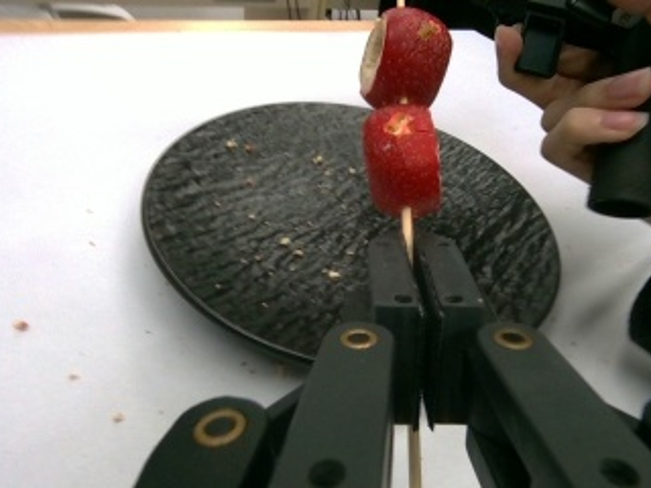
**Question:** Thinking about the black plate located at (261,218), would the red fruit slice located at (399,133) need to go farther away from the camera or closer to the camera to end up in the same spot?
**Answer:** farther

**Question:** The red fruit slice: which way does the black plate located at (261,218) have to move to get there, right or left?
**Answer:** right

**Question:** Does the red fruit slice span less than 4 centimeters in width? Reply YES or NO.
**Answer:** YES

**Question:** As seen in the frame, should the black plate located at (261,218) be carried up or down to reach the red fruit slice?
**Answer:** up

